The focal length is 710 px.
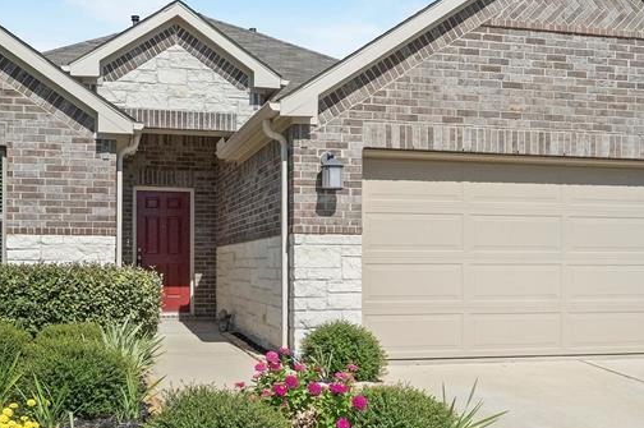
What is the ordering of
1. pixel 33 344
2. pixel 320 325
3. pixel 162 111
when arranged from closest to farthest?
pixel 33 344 → pixel 320 325 → pixel 162 111

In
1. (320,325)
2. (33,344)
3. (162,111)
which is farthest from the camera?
(162,111)

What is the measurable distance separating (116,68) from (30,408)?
9.12 metres

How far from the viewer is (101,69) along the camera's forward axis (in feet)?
43.0

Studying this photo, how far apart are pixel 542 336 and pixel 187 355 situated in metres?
4.82

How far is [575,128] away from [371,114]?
291 cm

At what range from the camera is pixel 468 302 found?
9785mm

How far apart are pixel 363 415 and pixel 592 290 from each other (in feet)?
20.5

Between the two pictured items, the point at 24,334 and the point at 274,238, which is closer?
the point at 24,334

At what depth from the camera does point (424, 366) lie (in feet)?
30.8

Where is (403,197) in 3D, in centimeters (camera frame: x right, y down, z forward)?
(103, -23, 951)

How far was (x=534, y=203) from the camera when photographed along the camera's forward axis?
10079 mm

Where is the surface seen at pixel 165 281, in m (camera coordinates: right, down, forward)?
(-3.14, 1.34, 14.10)

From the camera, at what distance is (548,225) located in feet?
33.2

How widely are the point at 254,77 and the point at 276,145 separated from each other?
463cm

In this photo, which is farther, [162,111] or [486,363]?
[162,111]

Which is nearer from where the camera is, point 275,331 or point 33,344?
point 33,344

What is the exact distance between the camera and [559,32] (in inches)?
391

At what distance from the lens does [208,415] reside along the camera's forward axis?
463cm

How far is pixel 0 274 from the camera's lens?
26.9 ft

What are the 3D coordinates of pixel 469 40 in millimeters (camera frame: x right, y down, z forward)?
(1920, -2305, 9559)

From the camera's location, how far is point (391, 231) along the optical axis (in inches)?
372

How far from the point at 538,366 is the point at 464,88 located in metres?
3.66
